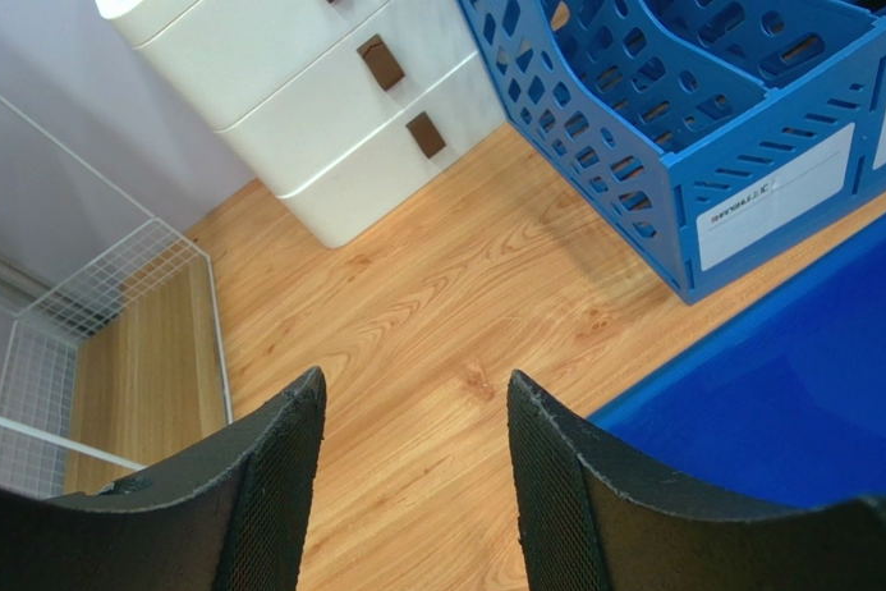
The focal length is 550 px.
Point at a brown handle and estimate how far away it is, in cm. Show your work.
Location: (373, 51)
Opposite edges: (367, 41), (394, 83)
Apparent size = √((394 - 367)² + (83 - 41)²) = 50 px
True size ≈ 3.6 cm
Depth = focal length × true size / apparent size = 550 × 3.6 / 50 = 39.6 cm
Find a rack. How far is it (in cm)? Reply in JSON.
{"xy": [105, 365], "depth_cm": 59.0}
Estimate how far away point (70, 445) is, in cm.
31.7
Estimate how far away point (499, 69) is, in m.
0.436
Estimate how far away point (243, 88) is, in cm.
40.1
